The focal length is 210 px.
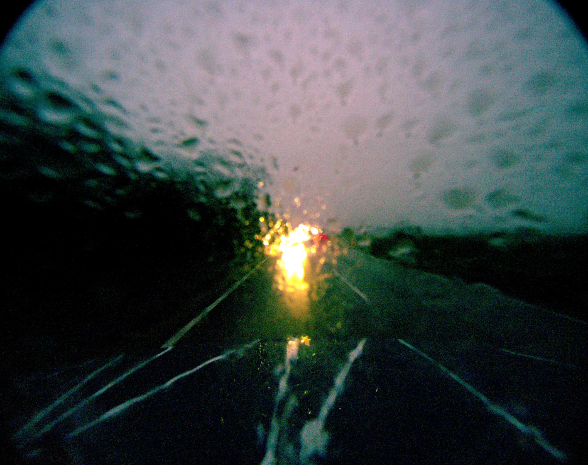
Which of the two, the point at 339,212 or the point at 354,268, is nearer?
the point at 339,212

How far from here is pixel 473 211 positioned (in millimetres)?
1930

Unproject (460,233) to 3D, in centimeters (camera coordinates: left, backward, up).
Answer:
(-168, -210, 1)

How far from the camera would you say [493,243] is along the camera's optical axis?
44701 millimetres

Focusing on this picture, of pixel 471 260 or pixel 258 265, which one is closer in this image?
pixel 258 265

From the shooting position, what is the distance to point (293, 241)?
91.5 feet

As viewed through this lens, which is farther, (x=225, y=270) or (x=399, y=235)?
(x=399, y=235)

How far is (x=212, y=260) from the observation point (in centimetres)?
1416

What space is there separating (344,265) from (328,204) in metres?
8.35

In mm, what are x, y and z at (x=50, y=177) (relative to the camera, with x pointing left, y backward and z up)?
(10989, -9267, 2555)

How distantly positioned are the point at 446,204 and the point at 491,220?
1.31ft

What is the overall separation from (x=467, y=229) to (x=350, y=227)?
112 cm

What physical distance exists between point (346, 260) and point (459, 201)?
10882mm

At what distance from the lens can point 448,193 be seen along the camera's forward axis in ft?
6.81

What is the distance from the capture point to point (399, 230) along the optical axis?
17.5m

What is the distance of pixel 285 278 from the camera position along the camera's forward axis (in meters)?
7.63

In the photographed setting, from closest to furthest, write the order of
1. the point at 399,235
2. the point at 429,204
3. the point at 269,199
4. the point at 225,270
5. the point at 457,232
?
the point at 457,232 < the point at 429,204 < the point at 225,270 < the point at 399,235 < the point at 269,199

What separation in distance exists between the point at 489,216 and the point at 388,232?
18.7m

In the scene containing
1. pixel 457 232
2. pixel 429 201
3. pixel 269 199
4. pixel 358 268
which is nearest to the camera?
pixel 457 232

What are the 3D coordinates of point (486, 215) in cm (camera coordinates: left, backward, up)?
(-179, -194, 18)

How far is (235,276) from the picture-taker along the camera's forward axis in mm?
8822

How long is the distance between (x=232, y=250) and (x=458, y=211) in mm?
21736

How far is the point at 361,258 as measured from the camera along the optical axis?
13324 mm
